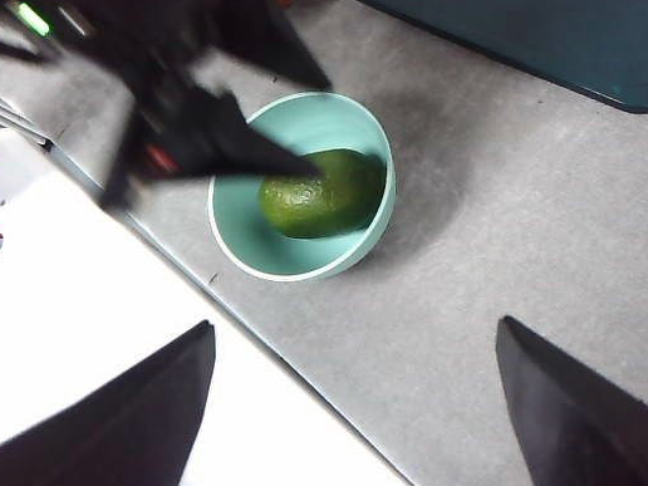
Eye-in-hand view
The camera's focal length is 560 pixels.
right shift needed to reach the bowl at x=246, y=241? No.
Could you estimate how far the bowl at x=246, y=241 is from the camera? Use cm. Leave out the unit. 35.3
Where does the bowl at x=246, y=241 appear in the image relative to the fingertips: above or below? Above.
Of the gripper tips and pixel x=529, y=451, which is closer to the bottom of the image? Pixel x=529, y=451.
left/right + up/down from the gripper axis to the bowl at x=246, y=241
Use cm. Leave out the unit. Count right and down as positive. -6.8, 8.0
